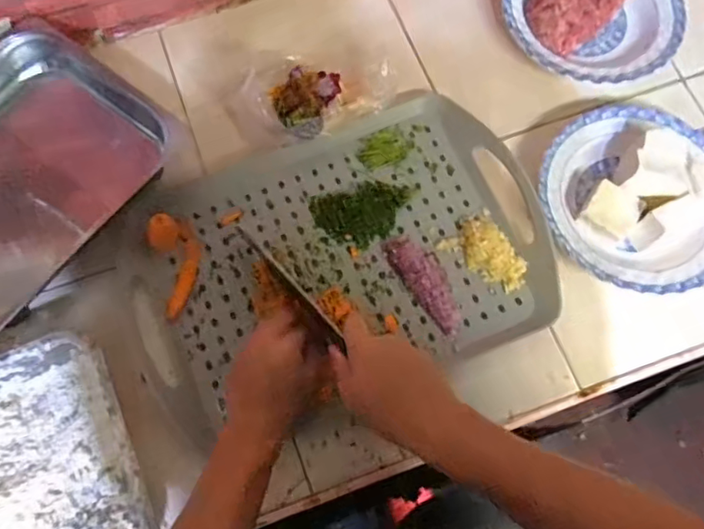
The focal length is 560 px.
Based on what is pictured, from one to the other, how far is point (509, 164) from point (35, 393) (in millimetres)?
566

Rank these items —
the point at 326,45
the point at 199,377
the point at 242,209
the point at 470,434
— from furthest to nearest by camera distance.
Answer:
1. the point at 326,45
2. the point at 242,209
3. the point at 199,377
4. the point at 470,434

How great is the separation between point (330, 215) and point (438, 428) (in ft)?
0.917

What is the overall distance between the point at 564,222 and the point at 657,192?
0.100m

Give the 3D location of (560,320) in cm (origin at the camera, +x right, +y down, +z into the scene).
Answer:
(22.3, 6.0, 61.3)

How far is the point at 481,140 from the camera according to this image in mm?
649

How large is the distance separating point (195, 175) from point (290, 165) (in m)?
0.112

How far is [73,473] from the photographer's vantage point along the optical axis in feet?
1.789

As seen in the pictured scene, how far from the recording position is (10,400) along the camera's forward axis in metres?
0.558

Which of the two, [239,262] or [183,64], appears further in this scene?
[183,64]

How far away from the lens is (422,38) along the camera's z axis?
720 millimetres

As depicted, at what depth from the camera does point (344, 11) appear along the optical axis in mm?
720

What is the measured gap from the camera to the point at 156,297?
59.5 centimetres

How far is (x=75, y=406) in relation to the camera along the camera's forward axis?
1.849ft

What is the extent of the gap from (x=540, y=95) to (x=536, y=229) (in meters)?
0.180

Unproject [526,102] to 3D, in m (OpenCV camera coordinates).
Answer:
(0.212, -0.197, 0.693)

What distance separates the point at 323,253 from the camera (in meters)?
0.627

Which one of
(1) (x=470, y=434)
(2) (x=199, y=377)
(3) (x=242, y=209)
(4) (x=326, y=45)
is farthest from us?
(4) (x=326, y=45)

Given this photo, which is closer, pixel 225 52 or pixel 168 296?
pixel 168 296

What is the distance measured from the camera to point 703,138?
26.12 inches

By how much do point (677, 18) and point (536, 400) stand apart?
1.633ft

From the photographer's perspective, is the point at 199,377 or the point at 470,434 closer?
the point at 470,434

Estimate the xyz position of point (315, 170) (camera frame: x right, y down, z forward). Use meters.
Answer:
(-0.044, -0.110, 0.652)
